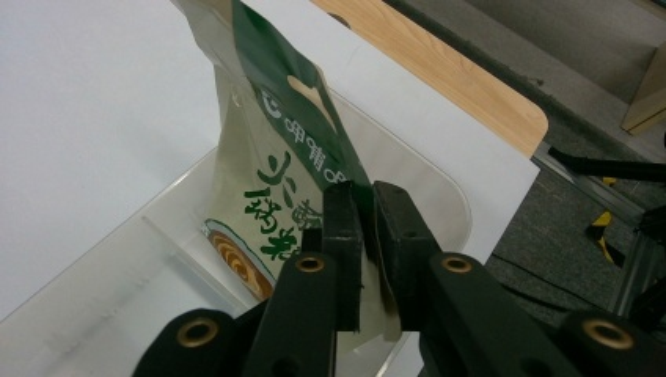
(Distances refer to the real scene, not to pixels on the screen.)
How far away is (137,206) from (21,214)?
0.071 meters

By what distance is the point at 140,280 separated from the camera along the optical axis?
0.713 ft

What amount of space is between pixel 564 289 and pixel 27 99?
117.4 cm

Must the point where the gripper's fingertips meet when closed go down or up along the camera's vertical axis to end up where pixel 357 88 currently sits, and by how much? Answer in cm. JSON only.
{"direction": "up", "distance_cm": 9.8}

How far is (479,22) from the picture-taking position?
1.342m

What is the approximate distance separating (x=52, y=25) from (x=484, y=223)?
1.325 ft

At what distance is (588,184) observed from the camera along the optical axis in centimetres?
107.6

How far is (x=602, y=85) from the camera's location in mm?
1294

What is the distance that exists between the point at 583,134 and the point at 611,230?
34.4 cm

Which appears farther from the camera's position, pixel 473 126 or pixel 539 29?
pixel 539 29

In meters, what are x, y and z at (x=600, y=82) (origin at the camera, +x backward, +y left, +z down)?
(-1.301, -1.032, -0.406)

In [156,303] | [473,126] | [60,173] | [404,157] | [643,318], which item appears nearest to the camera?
[404,157]

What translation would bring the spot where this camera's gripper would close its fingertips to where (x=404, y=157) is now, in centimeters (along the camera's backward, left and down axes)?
(-7.7, -3.1, -2.3)

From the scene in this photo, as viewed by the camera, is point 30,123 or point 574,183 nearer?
point 30,123

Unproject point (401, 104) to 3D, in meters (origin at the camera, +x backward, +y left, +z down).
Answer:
(-0.315, -0.064, -0.077)

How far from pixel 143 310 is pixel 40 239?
8.5 centimetres

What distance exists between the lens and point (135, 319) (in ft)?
0.685

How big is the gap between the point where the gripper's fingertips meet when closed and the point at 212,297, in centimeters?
15.3

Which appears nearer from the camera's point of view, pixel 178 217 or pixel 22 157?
pixel 178 217

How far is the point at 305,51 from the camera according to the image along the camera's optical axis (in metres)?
0.323

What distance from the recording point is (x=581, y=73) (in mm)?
1308

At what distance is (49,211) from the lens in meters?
0.229

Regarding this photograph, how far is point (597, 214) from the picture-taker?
3.490 feet

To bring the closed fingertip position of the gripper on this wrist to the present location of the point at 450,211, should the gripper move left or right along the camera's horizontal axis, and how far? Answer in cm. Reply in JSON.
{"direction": "right", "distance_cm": 5.5}

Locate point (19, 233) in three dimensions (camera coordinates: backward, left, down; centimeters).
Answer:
(-22.1, 20.4, 3.0)

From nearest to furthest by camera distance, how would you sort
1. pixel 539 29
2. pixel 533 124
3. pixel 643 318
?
pixel 533 124 → pixel 643 318 → pixel 539 29

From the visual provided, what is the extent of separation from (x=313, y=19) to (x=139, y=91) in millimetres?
178
